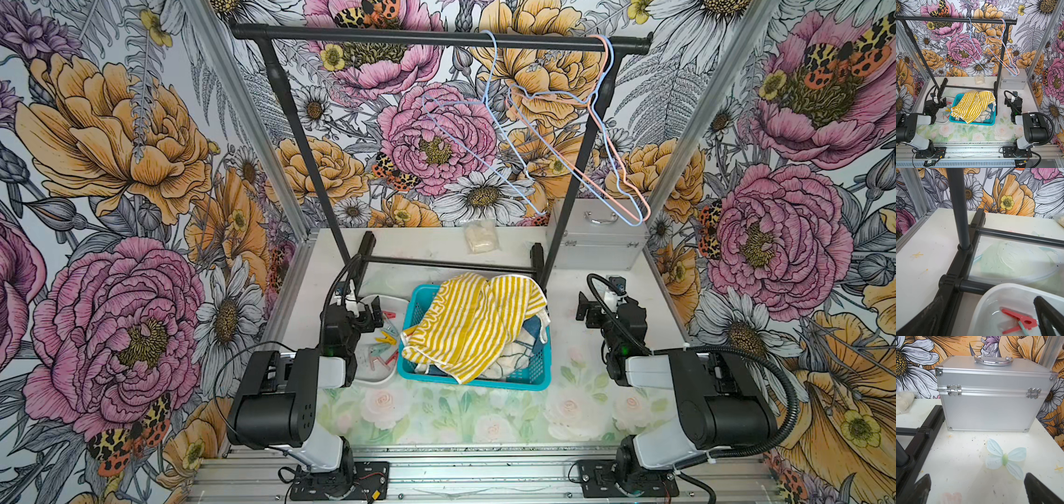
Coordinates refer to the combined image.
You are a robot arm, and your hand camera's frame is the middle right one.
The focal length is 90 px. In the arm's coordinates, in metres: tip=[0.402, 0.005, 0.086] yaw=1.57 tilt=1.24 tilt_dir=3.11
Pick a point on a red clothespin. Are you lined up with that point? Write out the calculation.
Red clothespin: pixel (1020, 317)
Spot straight below the gripper: (988, 310)
Offset right in the picture ≈ 0.054 m
Offset up in the picture ≈ 0.001 m
Picture right, in the arm's axes = (cos(yaw), sin(yaw)) = (cos(1.57), sin(1.57)) = (0.001, 1.000)
Picture up, in the arm's axes = (-sin(yaw), cos(yaw)) = (-1.000, 0.001)
Move = offset right × picture right + offset up × picture up = 0.054 × (0.001, 1.000) + 0.001 × (-1.000, 0.001) = (-0.001, 0.054) m
New position = tip + move = (0.402, 0.005) + (-0.001, 0.054) = (0.401, 0.059) m
Distance to move = √((-0.001)² + 0.054²) = 0.054 m
Lined up (within 0.02 m)? 0.054 ≥ 0.02, so no
